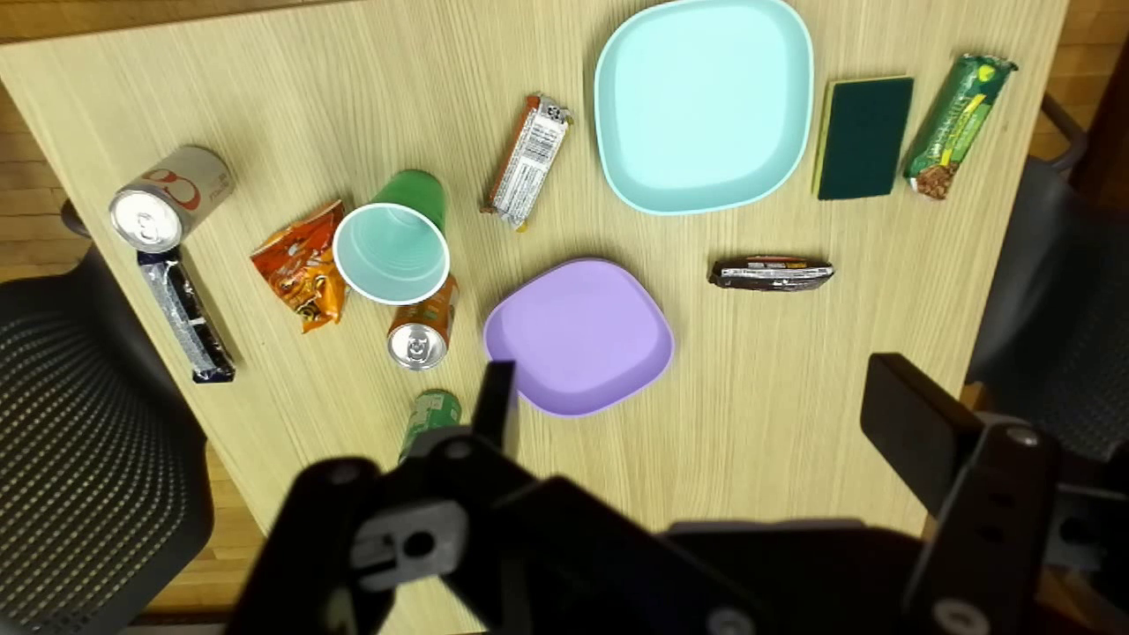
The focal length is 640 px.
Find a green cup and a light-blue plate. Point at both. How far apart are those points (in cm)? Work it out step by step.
Green cup: at (390, 243), depth ≈ 59.7 cm
Light-blue plate: at (703, 67), depth ≈ 56.3 cm
Gap across the image ≈ 32.1 cm
Depth gap = 59.7 − 56.3 = 3.4 cm
Total distance = √(gap across the image² + depth gap²) = √(32.1² + 3.4²) = 32.3 cm
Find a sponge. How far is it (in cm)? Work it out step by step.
Position in the image: (864, 102)
Edges: (853, 198), (870, 79)
Size in the image = √((870 − 853)² + (198 − 79)²) = 120 px
Real size ≈ 10.9 cm
Distance = focal length × real size ÷ size in the image = 640 × 10.9 ÷ 120 = 58.1 cm
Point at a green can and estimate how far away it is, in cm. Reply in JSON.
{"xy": [437, 411], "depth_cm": 72.2}
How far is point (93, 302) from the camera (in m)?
0.93
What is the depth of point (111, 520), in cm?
88.5
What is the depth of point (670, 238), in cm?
65.5
